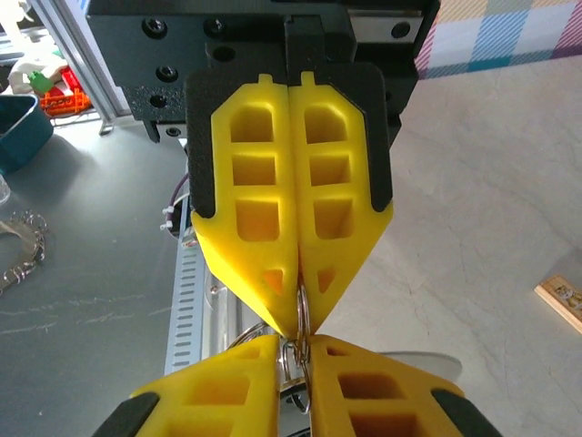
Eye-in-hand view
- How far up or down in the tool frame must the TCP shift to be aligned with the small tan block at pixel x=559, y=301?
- Down: 172 mm.
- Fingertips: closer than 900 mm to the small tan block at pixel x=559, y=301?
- Yes.
